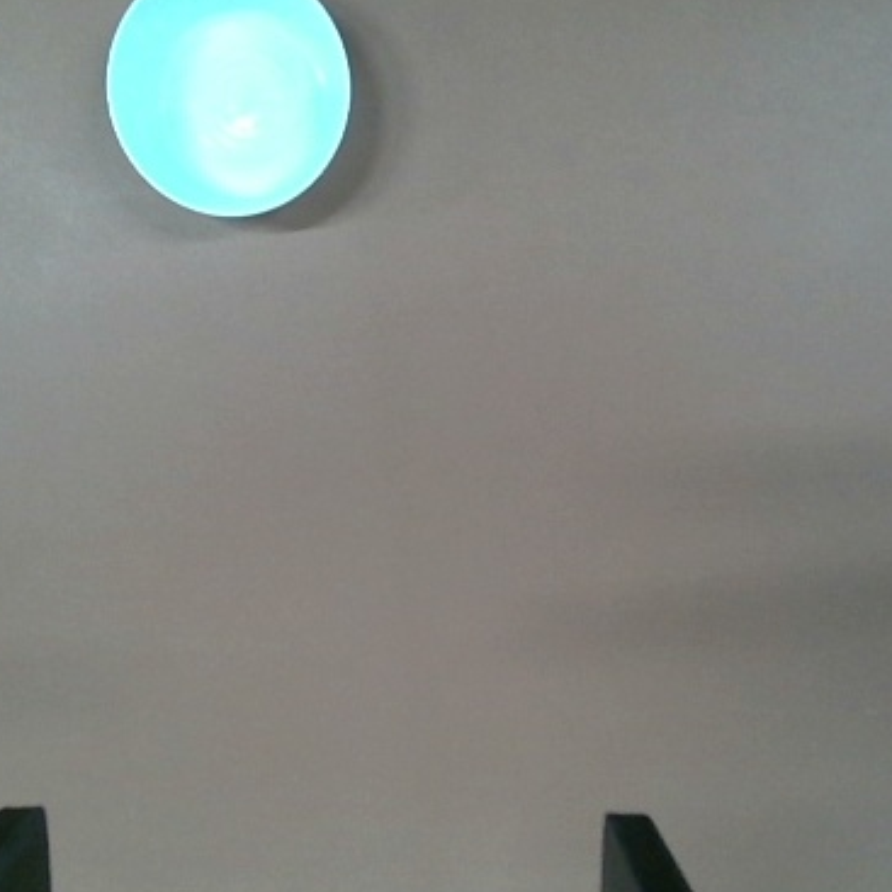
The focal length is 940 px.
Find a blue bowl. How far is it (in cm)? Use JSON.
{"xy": [227, 74], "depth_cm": 48.5}
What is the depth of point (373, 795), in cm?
57.8
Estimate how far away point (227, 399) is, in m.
0.530
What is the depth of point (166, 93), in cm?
48.0
